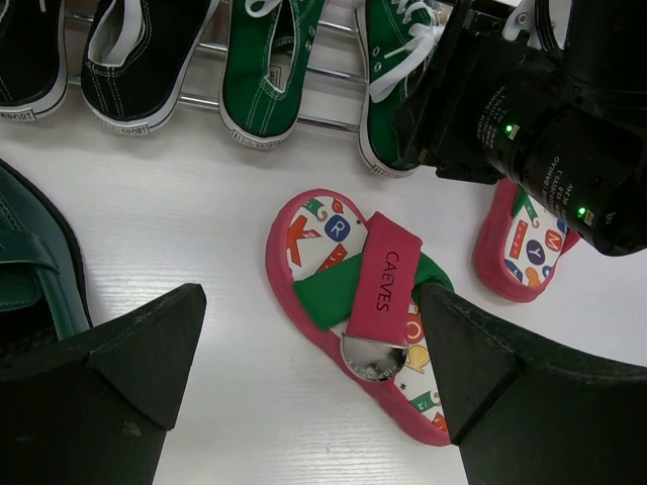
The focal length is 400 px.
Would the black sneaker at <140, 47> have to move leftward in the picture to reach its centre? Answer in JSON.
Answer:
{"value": "no"}
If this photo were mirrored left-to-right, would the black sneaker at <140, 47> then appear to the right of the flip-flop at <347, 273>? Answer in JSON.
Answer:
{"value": "yes"}
